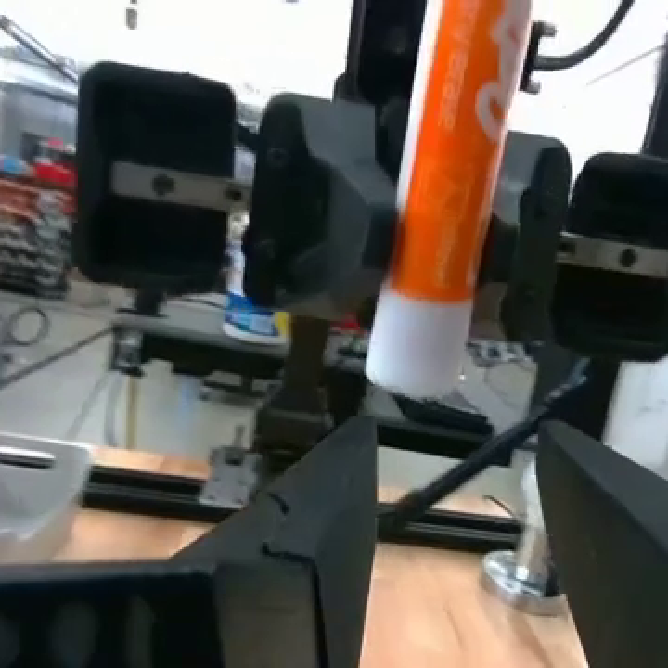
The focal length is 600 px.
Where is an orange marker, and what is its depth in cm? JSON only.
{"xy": [475, 28], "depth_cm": 9.3}
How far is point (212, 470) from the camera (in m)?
0.75
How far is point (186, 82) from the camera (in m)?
0.17
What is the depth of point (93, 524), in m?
0.61
